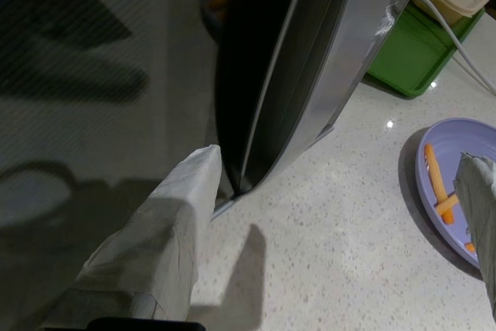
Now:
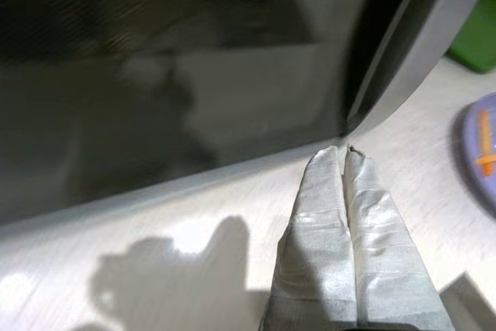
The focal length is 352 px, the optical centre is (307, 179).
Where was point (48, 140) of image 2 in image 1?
out of view
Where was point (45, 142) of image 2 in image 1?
out of view
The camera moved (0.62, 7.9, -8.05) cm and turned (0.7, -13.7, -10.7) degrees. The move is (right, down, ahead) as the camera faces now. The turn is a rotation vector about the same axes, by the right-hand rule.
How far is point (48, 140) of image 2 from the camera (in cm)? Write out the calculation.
Match in image 1: out of view, so can't triangulate
Depth ≈ 19.1 cm
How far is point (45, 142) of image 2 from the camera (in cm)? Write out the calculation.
Match in image 1: out of view, so can't triangulate
Depth ≈ 19.2 cm
